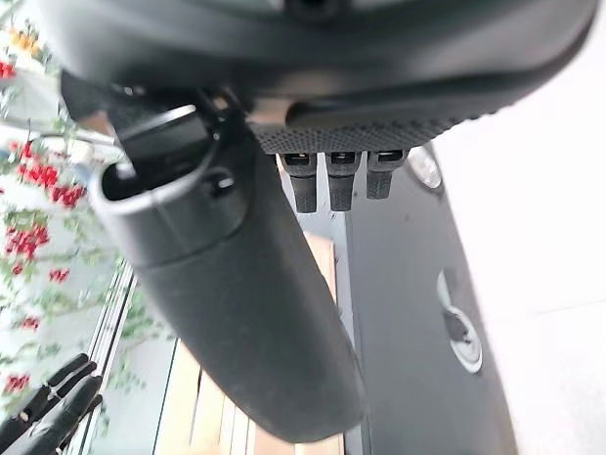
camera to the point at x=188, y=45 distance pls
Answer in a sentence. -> It's about 4.4 cm away.
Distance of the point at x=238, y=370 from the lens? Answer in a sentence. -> It's roughly 7.3 cm from the lens.
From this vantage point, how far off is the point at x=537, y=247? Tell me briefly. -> Estimated at 58.9 cm.
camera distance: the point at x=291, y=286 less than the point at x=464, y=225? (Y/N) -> Y
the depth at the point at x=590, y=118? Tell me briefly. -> Maybe 57.7 cm.
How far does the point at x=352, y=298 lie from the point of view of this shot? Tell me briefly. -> Depth: 46.8 cm.
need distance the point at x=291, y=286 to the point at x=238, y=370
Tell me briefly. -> approx 2.6 cm
